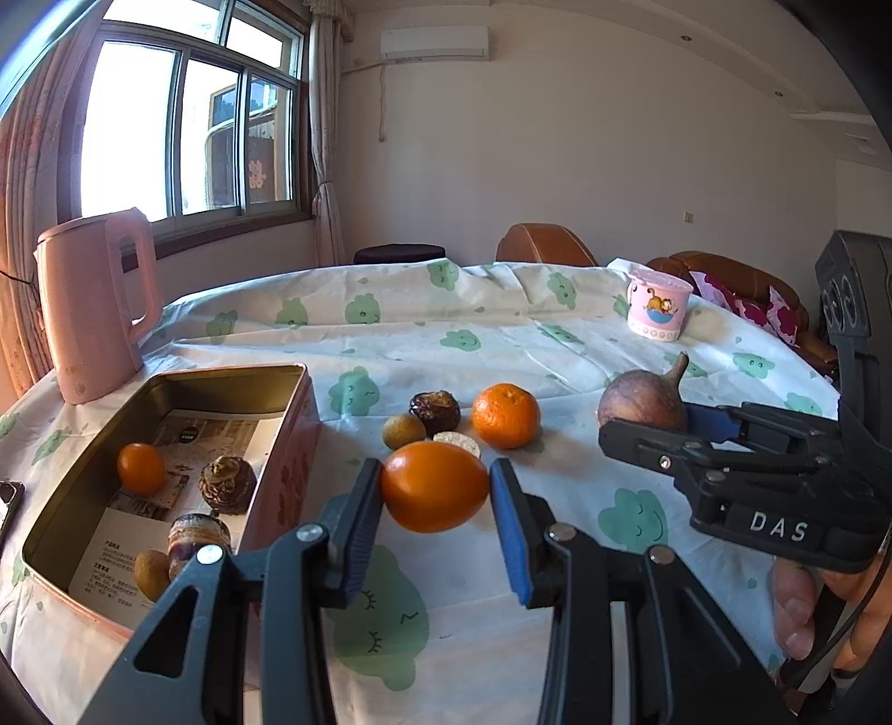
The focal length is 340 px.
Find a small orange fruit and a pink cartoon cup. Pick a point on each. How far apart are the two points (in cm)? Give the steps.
Small orange fruit: at (435, 484), depth ≈ 10.5 cm
Pink cartoon cup: at (655, 295), depth ≈ 37.9 cm
Difference in the image plane ≈ 32.9 cm
Depth difference = 37.9 - 10.5 = 27.4 cm
Straight-line distance = √(difference in the image plane² + depth difference²) = √(32.9² + 27.4²) = 42.8 cm
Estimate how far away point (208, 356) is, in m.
0.33
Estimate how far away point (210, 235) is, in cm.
118.2
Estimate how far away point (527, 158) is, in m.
2.01
